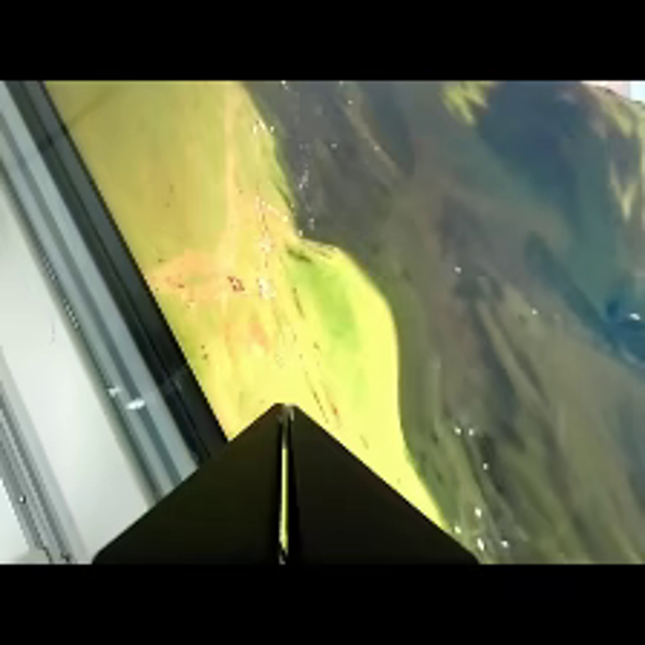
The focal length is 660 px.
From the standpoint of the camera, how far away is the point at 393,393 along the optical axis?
1.475ft

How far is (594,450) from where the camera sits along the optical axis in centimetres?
40.0

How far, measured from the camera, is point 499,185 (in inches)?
17.29

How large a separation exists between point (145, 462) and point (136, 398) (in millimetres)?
49

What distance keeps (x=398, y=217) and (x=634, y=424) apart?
0.656 feet

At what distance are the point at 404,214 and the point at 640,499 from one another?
233 millimetres

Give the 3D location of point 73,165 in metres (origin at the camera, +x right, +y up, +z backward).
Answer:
(-0.176, 0.163, -0.562)

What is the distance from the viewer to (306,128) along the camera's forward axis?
49.4 cm

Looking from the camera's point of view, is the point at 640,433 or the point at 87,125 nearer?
the point at 640,433

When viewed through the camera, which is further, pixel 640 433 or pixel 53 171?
pixel 53 171

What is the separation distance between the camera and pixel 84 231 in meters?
0.549

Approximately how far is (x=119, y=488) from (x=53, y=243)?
0.216 m

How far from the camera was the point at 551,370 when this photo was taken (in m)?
0.415

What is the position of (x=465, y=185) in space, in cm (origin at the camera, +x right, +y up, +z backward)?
(12.5, 11.6, -44.7)

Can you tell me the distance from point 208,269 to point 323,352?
11.4 cm

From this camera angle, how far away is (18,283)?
570 millimetres

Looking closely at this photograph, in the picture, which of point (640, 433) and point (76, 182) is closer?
point (640, 433)

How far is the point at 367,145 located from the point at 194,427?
24.2cm

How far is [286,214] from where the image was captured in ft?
1.611

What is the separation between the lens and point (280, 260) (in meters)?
0.488

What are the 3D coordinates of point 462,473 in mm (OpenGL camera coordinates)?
(119, -76, -429)
